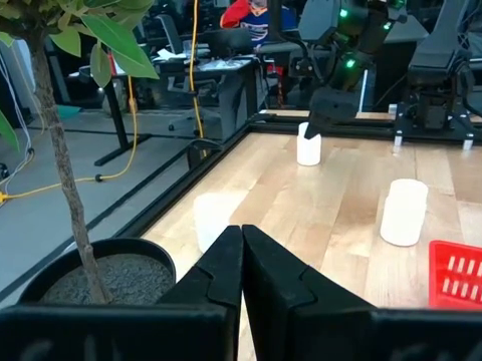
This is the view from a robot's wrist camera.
Is the plant pot at pixel <136, 265> farther from the left or right edge of the photo? Right.
To slide the plant pot at pixel <136, 265> to the nearest side edge of the photo, which way should it move, left or right? Left.
